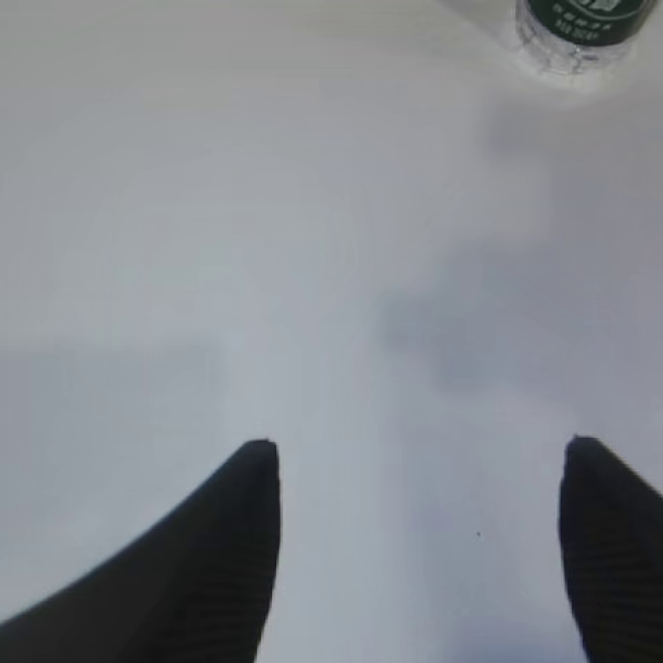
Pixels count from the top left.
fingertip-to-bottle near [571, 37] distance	24.5 cm
